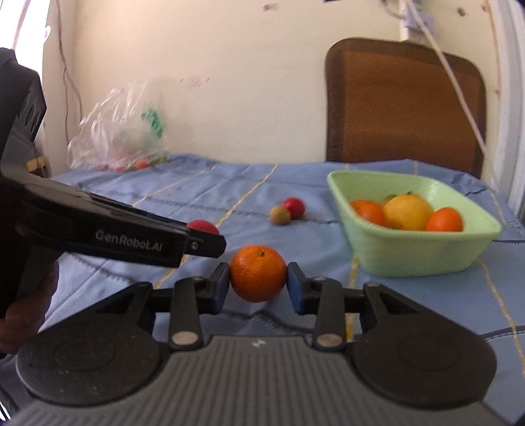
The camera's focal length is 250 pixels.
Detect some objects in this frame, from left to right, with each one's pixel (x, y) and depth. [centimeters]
clear plastic bag: [124, 131], 54.0 cm
small brown fruit: [279, 215], 27.6 cm
red fruit: [296, 206], 29.1 cm
light green plastic bowl: [380, 251], 17.0 cm
brown mesh chair: [387, 100], 40.3 cm
yellow fruit: [409, 212], 18.9 cm

